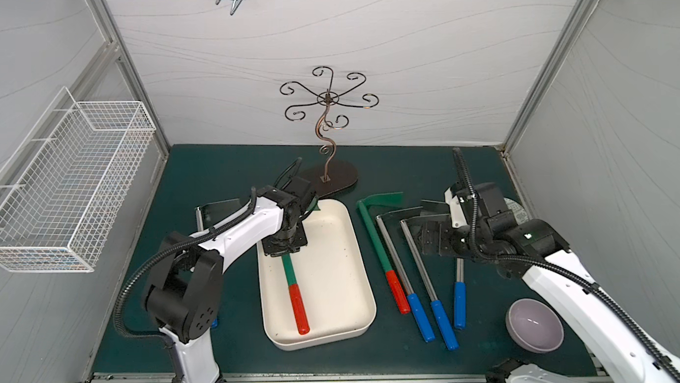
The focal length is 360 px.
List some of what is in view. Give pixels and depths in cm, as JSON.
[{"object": "metal jewelry tree stand", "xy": [326, 97], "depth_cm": 90.9}, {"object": "white wire basket", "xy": [87, 156], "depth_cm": 77.7}, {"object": "purple bowl", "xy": [539, 327], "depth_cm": 83.6}]
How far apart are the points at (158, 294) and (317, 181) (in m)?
0.676
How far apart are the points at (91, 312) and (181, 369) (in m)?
0.425
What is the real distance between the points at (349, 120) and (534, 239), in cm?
46.1
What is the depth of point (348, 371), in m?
0.795
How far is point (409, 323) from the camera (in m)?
0.868
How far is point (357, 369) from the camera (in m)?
0.802
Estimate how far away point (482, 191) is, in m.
0.579
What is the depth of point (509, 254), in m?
0.518
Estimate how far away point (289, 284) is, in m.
0.847
